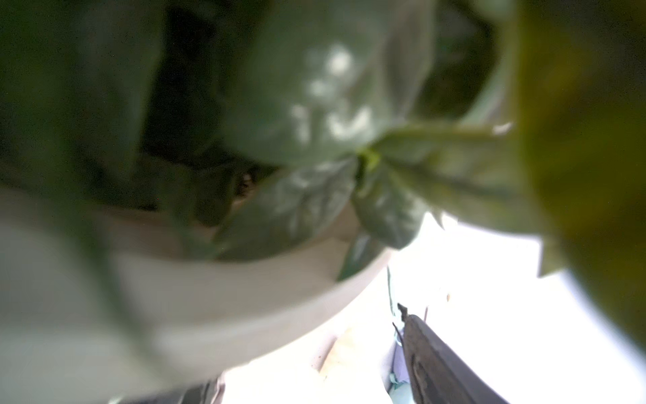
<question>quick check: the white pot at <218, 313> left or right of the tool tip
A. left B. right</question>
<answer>A</answer>
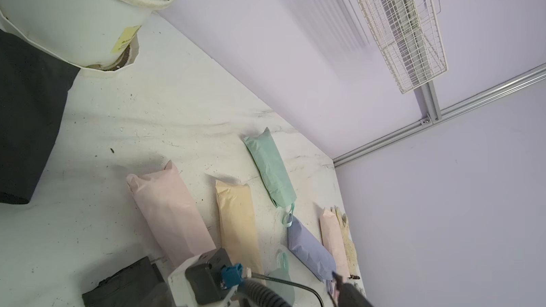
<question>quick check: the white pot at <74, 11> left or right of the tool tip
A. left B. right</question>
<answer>A</answer>
